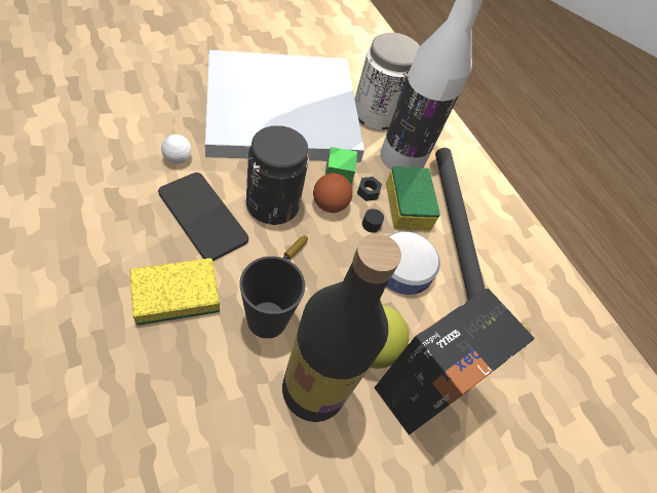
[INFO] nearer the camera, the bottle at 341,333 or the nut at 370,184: The bottle
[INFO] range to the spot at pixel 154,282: 23.2 in
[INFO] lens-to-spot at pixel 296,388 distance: 19.8 in
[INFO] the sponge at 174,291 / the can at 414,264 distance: 12.2 in
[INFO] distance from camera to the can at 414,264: 26.0 in
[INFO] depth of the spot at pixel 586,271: 64.6 in
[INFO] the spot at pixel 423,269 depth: 25.9 in
